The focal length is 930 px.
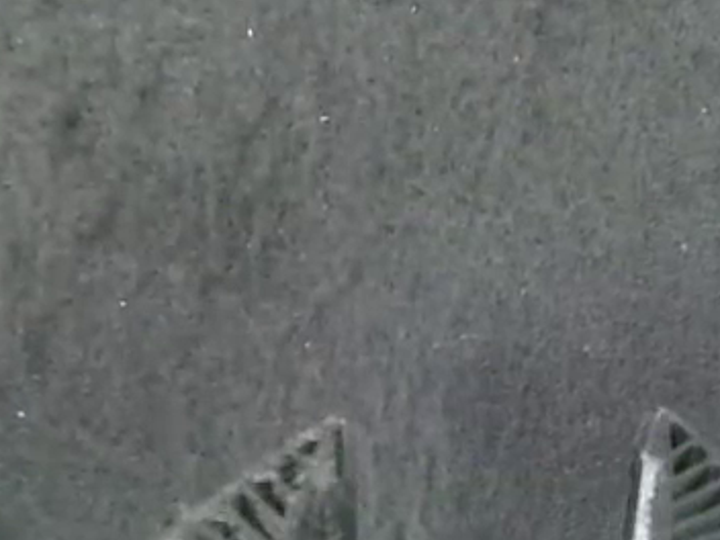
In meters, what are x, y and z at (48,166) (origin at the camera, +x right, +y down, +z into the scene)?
(-0.051, -0.017, 0.158)

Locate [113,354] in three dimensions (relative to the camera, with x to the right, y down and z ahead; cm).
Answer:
(-4.0, 1.4, 15.4)

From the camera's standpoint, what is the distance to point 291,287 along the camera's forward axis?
0.15m

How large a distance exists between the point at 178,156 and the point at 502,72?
0.176ft

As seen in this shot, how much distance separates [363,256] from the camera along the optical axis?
14.9 centimetres

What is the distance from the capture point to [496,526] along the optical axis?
14.2 centimetres

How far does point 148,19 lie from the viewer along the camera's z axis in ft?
0.52

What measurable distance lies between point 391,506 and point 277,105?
0.219 ft

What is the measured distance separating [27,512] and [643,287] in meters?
0.10

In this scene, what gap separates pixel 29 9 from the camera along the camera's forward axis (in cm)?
16.1

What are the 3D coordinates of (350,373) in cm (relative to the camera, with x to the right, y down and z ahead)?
(-0.1, 1.6, 14.8)

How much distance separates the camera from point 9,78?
0.527ft

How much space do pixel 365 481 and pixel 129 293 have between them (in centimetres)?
4.9

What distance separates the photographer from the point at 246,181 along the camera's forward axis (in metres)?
0.15

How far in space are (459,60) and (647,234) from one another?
0.133 feet

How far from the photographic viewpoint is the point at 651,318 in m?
0.14

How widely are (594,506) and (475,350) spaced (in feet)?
0.10

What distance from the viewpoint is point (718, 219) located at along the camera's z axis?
14.1 centimetres
